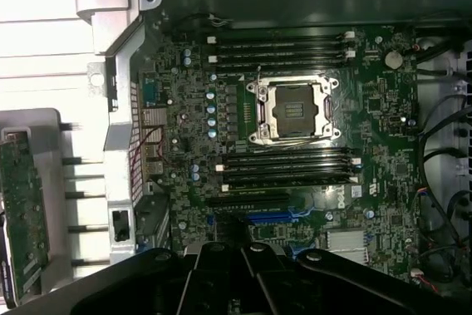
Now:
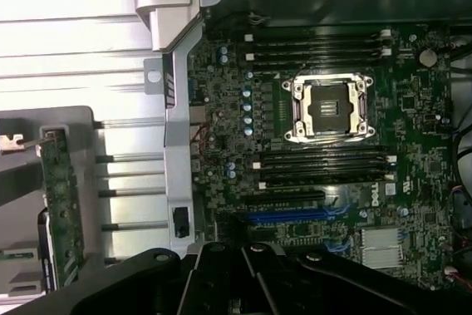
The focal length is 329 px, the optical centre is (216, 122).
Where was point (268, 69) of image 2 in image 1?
[233, 71]
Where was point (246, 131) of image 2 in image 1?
[210, 133]
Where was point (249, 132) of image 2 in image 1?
[213, 134]
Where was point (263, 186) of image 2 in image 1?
[226, 188]
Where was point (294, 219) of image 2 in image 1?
[260, 222]
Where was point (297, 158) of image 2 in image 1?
[261, 160]
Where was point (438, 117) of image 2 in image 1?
[403, 119]
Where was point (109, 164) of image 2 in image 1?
[76, 166]
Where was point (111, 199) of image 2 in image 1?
[79, 201]
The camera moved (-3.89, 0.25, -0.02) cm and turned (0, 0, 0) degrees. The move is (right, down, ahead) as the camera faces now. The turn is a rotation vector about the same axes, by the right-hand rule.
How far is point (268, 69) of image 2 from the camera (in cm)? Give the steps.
Match in image 1: (233, 71)
Lens distortion: small
Corrected for the turn = (233, 71) rotated by (0, 0, 0) degrees = (233, 71)
Parallax in x = 233 - 268 = -35 px
Pixels from centre = 233 - 216 = 17 px
Depth = (focal length * move right - pixels from centre * move ahead) / parallax = (329 * (-3.89) - 17 * (-0.02)) / (-35) = (-1279.81 - (-0.34)) / (-35) = -1279.47 / (-35) = 36.6 cm
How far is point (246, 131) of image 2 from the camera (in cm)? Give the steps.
Match in image 1: (210, 133)
Lens distortion: small
Corrected for the turn = (210, 133) rotated by (0, 0, 0) degrees = (210, 133)
Parallax in x = 210 - 246 = -36 px
Pixels from centre = 210 - 216 = -6 px
Depth = (focal length * move right - pixels from centre * move ahead) / parallax = (329 * (-3.89) - (-6) * (-0.02)) / (-36) = (-1279.81 - 0.12) / (-36) = -1279.93 / (-36) = 35.6 cm
